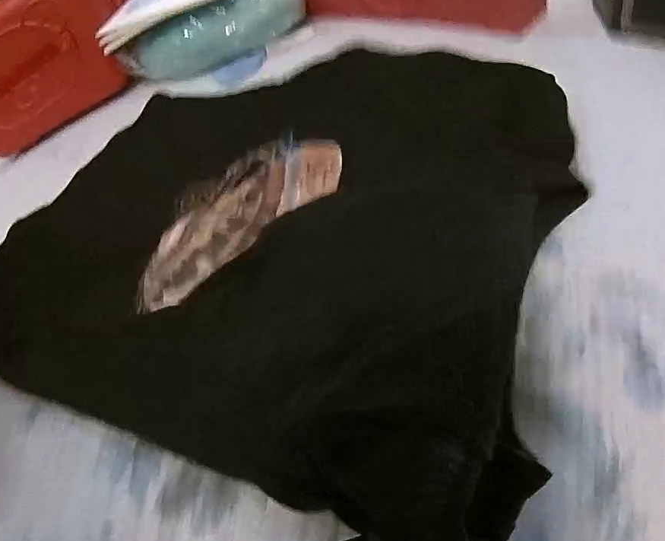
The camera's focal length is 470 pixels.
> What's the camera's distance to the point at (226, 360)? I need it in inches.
7.4 in
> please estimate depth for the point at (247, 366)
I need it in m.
0.182 m
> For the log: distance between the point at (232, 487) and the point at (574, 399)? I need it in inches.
6.2 in
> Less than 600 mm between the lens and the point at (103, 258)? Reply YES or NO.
YES
